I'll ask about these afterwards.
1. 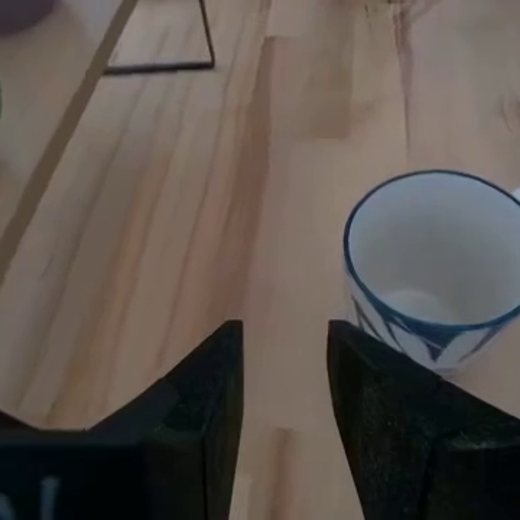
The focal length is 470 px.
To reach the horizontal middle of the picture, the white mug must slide left.
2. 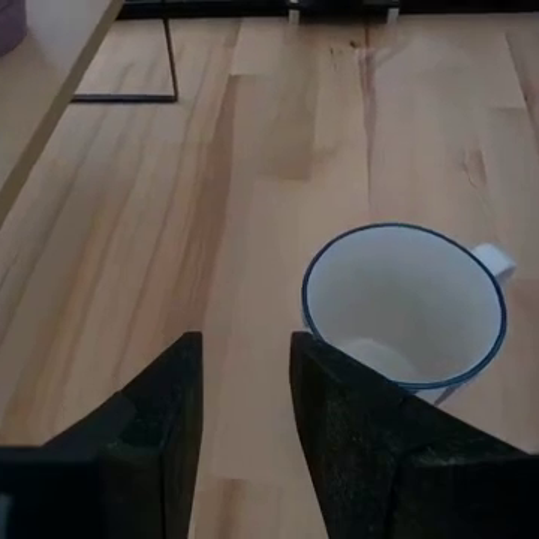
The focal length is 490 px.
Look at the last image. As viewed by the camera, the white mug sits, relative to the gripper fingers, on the right.
